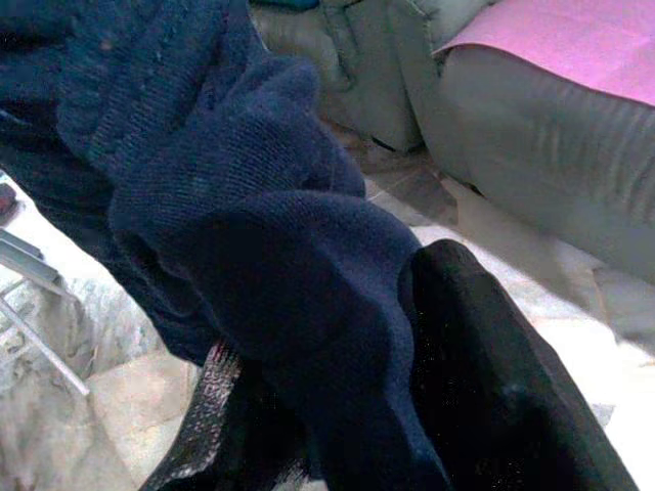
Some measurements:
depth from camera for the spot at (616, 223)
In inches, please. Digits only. 26.1
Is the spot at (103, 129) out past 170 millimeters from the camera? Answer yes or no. No.
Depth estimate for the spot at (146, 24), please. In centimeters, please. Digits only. 6.9
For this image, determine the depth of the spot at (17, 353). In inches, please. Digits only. 47.3
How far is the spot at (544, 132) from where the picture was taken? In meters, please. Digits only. 0.625
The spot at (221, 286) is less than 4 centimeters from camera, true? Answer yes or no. No.
